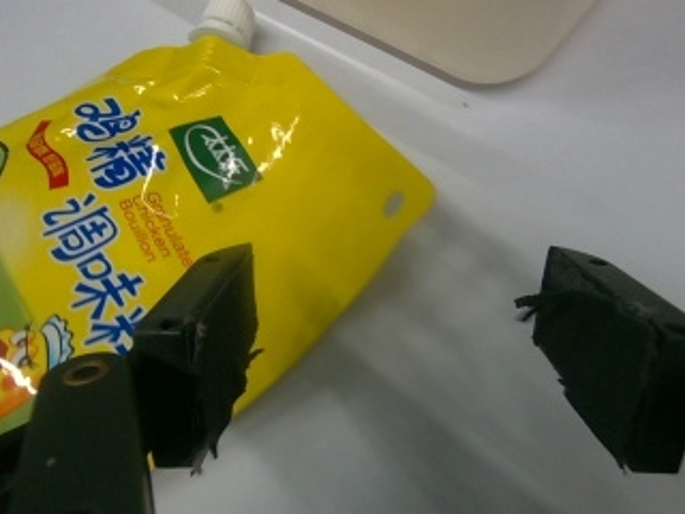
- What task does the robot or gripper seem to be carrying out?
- It seems to be reaching to pick up a yellow pouch of chicken bouillon seasoning.
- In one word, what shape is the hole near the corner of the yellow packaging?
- Oval
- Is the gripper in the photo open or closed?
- The gripper is open, with a wide gap between its two jaws.
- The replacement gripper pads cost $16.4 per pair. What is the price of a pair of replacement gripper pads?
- A pair of replacement gripper pads costs $16.4.
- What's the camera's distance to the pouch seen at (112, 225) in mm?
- approx. 146 mm
